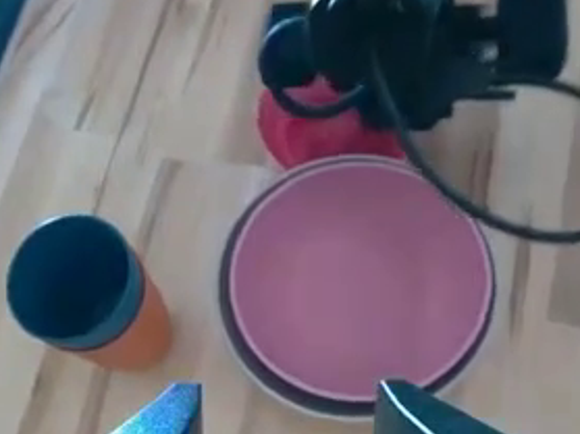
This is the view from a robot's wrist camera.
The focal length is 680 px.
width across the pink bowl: 16.1 centimetres.
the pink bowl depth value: 43.5 centimetres.
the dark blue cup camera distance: 43.4 centimetres.
